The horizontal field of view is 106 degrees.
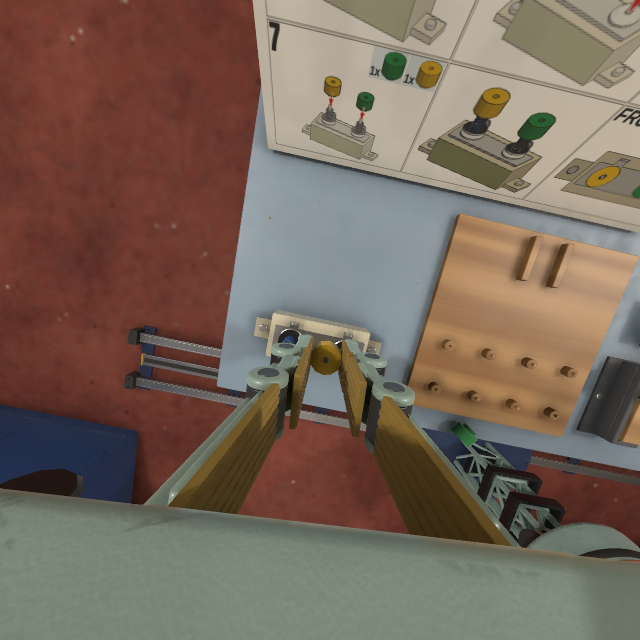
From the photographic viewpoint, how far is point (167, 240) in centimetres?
110.2

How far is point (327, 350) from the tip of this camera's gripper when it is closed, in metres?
0.01

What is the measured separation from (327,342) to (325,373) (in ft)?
0.09

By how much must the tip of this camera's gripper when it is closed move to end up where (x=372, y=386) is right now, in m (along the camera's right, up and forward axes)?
(0.022, 0.001, -0.071)

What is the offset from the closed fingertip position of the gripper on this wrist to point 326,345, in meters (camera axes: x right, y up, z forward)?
(0.000, 0.014, 0.006)

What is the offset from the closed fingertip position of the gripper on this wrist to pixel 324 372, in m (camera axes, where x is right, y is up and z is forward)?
(-0.001, -0.009, 0.010)

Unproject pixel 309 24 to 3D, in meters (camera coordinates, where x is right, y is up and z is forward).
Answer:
(-0.007, 0.208, 0.170)

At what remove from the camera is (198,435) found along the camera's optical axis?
1.26 metres

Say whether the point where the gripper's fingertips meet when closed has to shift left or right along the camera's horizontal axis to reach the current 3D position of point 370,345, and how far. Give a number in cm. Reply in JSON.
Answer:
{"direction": "right", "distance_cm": 5.6}

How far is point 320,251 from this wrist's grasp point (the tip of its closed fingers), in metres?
0.14

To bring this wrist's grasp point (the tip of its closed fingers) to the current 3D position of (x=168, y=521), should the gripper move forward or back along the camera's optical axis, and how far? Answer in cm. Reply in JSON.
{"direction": "back", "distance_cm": 17.1}

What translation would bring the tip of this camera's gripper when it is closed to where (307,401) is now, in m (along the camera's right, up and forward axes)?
(-0.021, -0.070, 0.116)

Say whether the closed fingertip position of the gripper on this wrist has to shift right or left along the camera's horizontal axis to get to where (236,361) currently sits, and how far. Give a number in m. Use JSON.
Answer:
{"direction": "left", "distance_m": 0.110}

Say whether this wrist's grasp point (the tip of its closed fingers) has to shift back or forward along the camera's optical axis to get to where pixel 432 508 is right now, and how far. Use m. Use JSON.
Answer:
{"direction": "back", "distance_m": 0.125}

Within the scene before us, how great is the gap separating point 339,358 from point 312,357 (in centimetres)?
2.3

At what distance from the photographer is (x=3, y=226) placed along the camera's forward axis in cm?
109.9

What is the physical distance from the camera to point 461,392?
300mm

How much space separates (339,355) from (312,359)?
0.91 inches

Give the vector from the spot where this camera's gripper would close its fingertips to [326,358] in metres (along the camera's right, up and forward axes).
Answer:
(0.001, 0.001, 0.021)

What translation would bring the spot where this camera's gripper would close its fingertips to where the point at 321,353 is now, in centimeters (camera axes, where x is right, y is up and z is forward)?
(-0.4, 0.7, 0.7)
